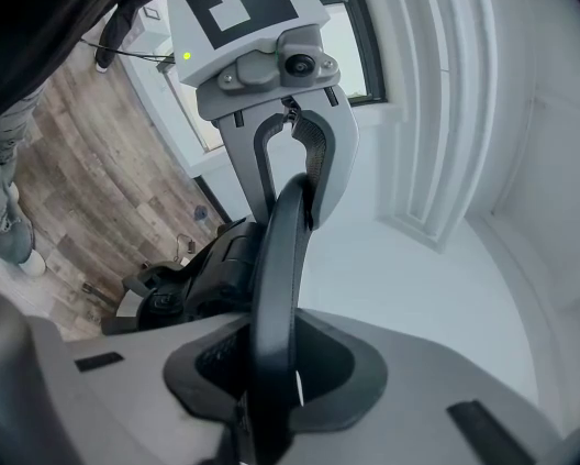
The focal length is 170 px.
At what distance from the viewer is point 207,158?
49.30 inches

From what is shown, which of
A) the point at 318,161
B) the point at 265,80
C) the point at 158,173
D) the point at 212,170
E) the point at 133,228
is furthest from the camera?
the point at 212,170

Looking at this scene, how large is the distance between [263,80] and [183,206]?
1488 mm

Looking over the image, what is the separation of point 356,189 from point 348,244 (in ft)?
1.682

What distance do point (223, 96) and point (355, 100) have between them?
59.56 inches

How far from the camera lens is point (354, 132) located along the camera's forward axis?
107 mm

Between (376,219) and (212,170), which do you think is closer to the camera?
(212,170)

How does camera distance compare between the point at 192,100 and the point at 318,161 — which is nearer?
the point at 318,161

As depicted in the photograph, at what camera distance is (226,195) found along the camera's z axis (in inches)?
60.26

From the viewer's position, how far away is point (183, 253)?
47.69 inches

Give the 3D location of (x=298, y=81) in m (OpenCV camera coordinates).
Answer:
(0.007, -0.099, 0.088)

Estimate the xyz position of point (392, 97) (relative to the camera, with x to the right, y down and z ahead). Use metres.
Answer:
(0.807, -1.032, 0.961)

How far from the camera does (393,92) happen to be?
36.47 inches

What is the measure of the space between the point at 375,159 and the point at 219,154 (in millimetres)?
1288

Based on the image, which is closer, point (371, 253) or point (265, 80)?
point (265, 80)

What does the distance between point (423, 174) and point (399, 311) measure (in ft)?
3.843

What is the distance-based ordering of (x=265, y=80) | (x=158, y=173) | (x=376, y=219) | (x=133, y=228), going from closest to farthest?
1. (x=265, y=80)
2. (x=133, y=228)
3. (x=158, y=173)
4. (x=376, y=219)

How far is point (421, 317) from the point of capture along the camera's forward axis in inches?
36.19

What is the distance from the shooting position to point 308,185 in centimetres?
13.8

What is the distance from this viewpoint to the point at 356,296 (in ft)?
3.878

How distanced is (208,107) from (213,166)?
1.412 metres

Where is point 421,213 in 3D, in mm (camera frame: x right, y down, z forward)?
(1303, -179, 1423)

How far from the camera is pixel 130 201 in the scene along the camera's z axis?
2.646ft
